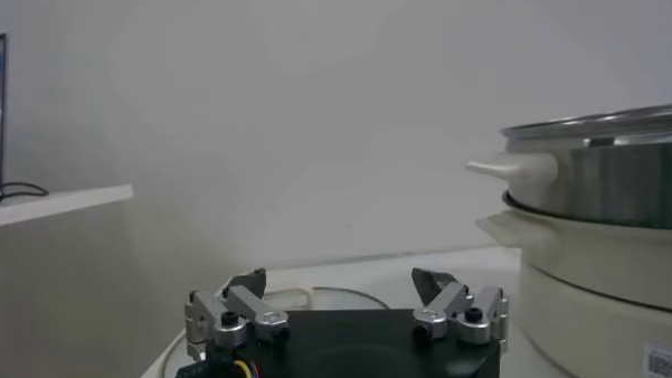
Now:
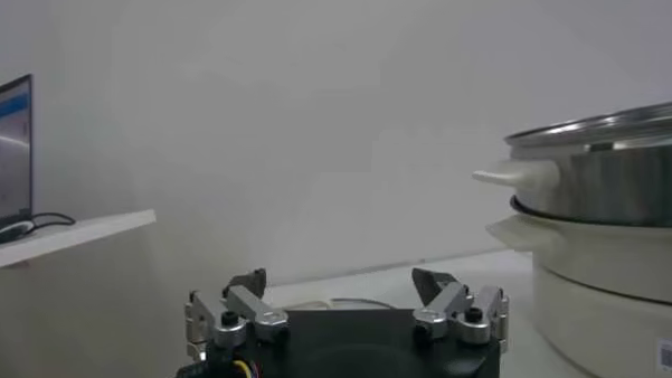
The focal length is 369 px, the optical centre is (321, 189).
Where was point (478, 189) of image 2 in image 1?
[468, 184]
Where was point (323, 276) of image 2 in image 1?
[306, 264]
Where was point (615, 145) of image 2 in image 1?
[616, 141]
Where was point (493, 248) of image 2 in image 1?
[480, 245]
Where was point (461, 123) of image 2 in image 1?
[456, 115]
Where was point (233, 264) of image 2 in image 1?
[214, 247]
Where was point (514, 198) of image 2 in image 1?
[507, 193]
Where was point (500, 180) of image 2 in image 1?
[495, 172]
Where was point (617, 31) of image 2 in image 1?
[620, 31]
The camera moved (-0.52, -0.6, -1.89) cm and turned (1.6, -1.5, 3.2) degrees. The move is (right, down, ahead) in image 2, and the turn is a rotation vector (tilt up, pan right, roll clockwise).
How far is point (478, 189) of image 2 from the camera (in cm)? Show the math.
In image 1: (468, 184)
Lens distortion: small
Corrected for the turn = (468, 184) rotated by (-1.6, 1.5, -3.2) degrees = (479, 186)
Disparity in y = 186 − 189 = -3 px, too small to triangulate
Depth ≈ 68.3 cm
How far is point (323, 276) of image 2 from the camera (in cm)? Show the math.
In image 1: (306, 264)
Lens distortion: small
Corrected for the turn = (306, 264) rotated by (-1.6, 1.5, -3.2) degrees = (320, 275)
Disparity in x = 320 − 323 = -3 px, too small to triangulate
Depth ≈ 73.9 cm
